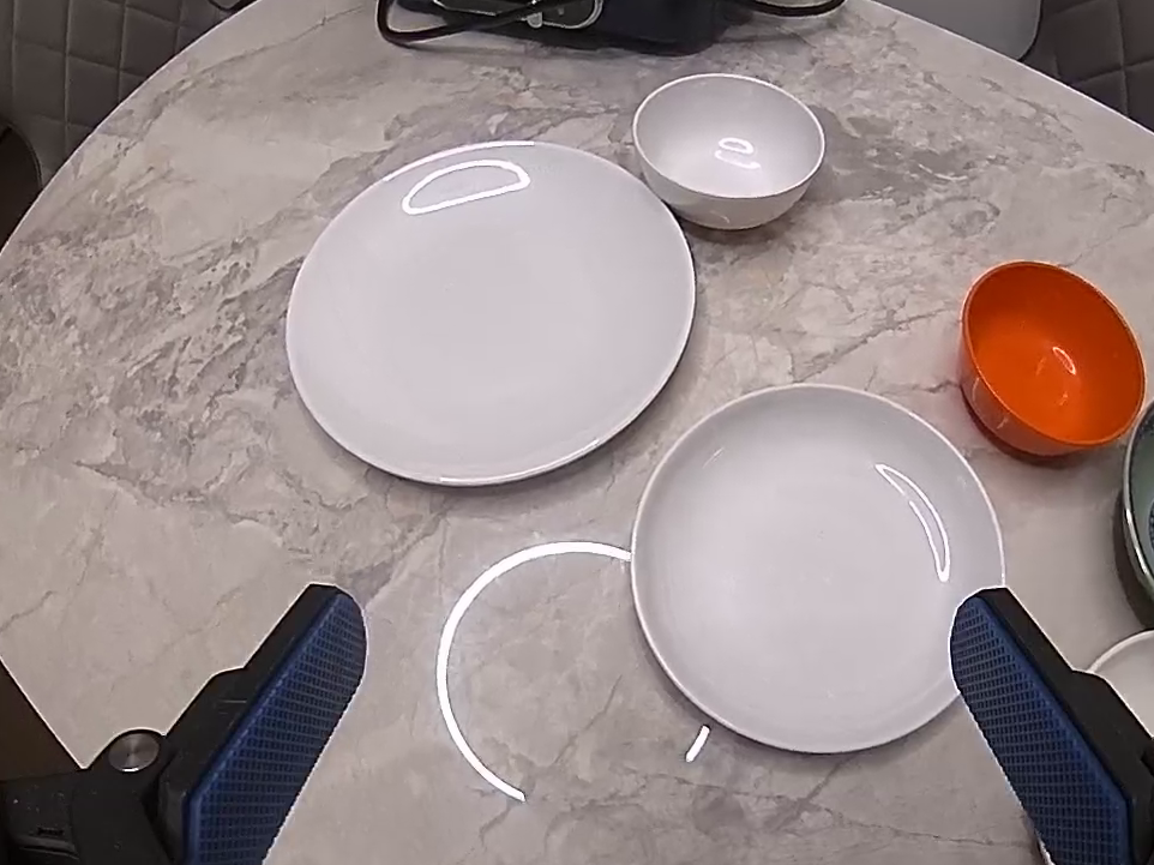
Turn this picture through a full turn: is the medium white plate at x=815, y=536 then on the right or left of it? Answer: right
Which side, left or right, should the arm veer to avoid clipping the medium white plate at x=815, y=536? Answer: left
